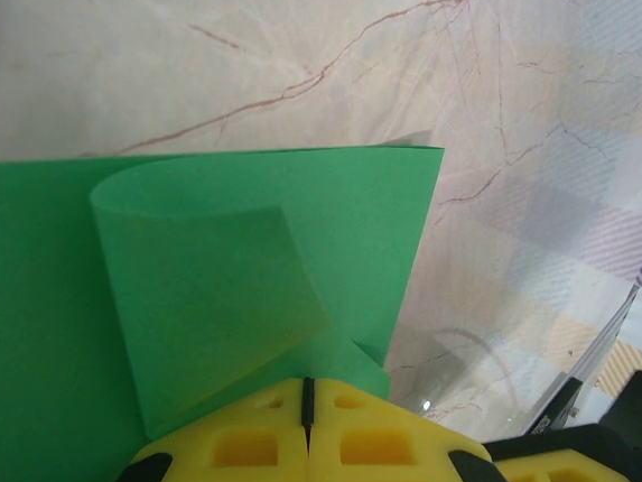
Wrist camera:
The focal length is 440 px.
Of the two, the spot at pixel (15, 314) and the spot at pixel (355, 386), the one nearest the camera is the spot at pixel (15, 314).
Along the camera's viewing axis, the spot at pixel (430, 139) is 0.093 meters out.
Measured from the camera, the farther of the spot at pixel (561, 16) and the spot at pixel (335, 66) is the spot at pixel (561, 16).
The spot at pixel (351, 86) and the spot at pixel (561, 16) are 0.081 meters apart.
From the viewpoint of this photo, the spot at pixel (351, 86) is 0.071 meters away.
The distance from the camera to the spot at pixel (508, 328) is 0.195 meters.
